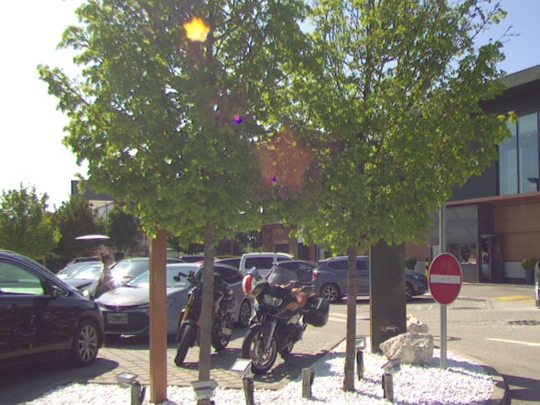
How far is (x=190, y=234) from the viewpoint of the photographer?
5.29 meters

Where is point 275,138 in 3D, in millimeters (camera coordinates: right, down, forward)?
(58, -532, 5162)

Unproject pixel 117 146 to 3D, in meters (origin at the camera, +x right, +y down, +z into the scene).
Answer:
(-1.06, -0.37, 4.24)

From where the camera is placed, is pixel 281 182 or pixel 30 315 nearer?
pixel 281 182

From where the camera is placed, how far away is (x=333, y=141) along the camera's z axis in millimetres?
5272

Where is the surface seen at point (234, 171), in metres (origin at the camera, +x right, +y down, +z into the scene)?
(-0.24, -0.21, 4.17)

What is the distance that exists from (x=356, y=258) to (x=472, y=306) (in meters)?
13.1

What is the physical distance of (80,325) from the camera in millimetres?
8069

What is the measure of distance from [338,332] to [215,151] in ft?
27.0

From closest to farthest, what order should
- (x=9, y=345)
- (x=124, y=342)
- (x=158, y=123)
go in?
1. (x=158, y=123)
2. (x=9, y=345)
3. (x=124, y=342)

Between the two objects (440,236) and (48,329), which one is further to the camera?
(440,236)

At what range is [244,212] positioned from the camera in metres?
4.54

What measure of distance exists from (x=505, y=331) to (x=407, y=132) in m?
8.17

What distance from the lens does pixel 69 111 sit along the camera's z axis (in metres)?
4.66

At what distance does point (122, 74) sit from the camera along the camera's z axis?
4043 millimetres

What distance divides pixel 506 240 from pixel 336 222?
83.8 ft

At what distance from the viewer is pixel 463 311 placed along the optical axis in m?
15.7

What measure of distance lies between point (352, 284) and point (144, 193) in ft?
7.58

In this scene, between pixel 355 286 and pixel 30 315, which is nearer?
pixel 355 286

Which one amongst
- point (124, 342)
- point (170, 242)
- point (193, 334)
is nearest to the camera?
point (170, 242)

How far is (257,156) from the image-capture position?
16.7 feet

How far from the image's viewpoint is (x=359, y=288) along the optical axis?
5.84m

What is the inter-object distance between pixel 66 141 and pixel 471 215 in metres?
26.7
